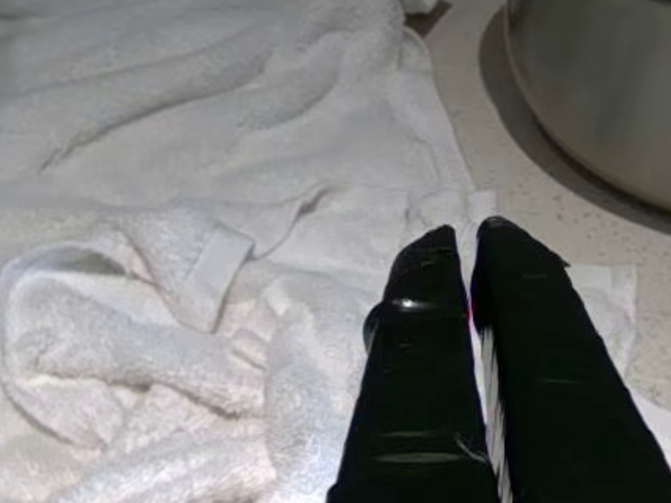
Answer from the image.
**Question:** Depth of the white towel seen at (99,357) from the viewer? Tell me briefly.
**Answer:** It's 38.8 cm away.

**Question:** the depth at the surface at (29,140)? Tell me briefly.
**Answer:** About 50.0 cm.

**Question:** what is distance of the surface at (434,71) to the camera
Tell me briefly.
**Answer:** 57.3 cm from the camera.

